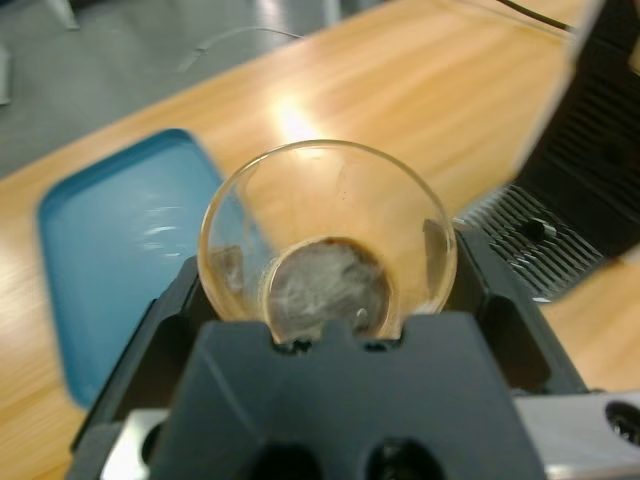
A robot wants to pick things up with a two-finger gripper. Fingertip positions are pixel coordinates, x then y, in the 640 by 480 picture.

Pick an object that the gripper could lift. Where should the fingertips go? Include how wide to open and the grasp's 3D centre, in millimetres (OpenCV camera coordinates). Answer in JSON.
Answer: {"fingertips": [[27, 260], [66, 230]], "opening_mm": 41, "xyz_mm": [-255, -13, 266]}

